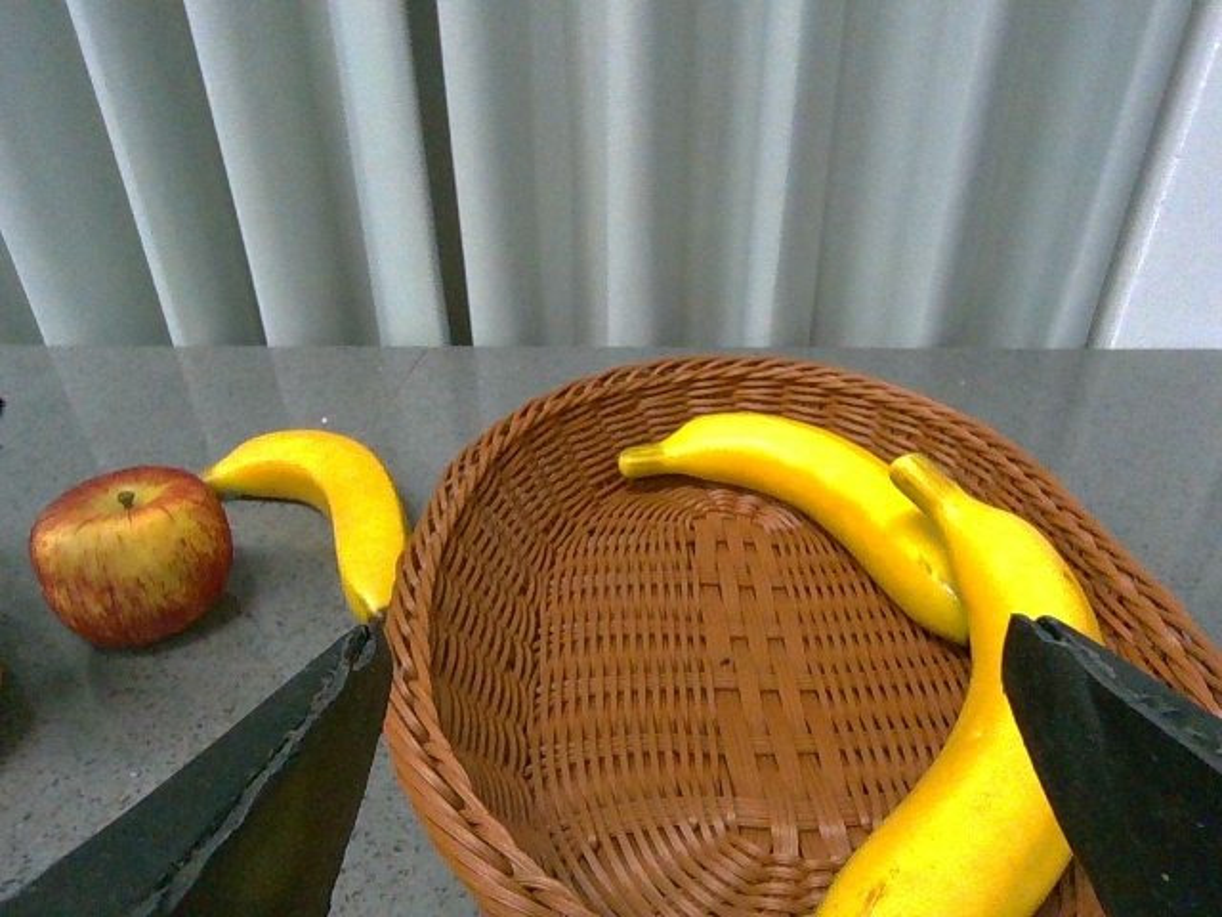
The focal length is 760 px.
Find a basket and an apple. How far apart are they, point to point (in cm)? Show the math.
Basket: pixel (663, 705), depth ≈ 27.9 cm
Apple: pixel (128, 549), depth ≈ 30.1 cm
Offset across the image ≈ 21.9 cm
Depth offset = 30.1 − 27.9 = 2.2 cm
Straight-line distance = √(offset across the image² + depth offset²) = √(21.9² + 2.2²) = 22.0 cm
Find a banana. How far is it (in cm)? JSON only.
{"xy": [791, 459], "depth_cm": 36.7}
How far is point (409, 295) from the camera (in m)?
0.62
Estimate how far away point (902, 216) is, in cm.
59.8
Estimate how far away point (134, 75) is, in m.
0.55
